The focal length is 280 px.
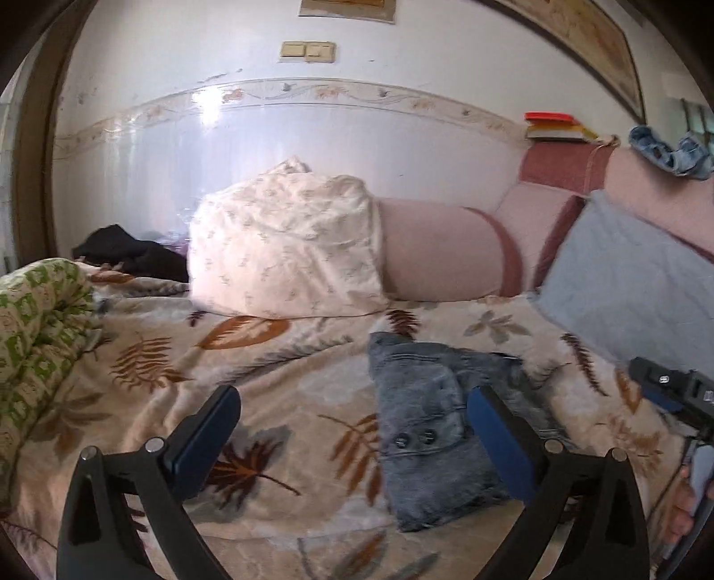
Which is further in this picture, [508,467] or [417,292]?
[417,292]

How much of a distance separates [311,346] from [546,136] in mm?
1000

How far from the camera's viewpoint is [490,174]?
0.804m

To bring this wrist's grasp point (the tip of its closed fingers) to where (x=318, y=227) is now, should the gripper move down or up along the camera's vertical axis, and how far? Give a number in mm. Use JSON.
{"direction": "up", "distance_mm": 180}

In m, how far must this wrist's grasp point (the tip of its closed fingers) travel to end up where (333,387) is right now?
0.214

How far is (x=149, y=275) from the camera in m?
0.463

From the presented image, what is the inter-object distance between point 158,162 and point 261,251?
63.3 cm

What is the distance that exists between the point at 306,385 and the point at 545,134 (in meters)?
1.049

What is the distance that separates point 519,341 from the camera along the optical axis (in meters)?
0.447

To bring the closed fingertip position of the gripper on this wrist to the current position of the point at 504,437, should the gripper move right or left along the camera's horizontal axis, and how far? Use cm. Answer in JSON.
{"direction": "right", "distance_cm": 5.0}

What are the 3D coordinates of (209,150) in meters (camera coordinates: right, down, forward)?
(-0.441, -0.479, 0.659)

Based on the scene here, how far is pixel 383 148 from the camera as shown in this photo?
0.738 metres

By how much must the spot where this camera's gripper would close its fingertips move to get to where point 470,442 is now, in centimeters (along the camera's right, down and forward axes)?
(9.6, 7.6, 5.8)

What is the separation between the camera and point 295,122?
66.7 cm

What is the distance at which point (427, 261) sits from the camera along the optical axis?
59.3 centimetres

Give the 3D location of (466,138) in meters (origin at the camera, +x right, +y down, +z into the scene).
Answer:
(0.383, -0.567, 0.742)

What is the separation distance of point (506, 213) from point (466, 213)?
0.252m

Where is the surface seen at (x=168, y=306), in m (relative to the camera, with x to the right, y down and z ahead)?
(-0.355, 0.002, 0.442)

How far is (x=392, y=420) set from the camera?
0.758 ft

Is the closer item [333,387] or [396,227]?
[333,387]

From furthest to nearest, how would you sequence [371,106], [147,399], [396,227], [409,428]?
1. [371,106]
2. [396,227]
3. [147,399]
4. [409,428]

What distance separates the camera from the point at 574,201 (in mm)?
551

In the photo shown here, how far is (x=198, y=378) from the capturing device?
308 mm

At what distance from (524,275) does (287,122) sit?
83.1 centimetres

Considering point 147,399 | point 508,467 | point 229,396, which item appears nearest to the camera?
point 508,467

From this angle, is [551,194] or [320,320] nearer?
[320,320]

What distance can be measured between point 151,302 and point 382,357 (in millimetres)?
449
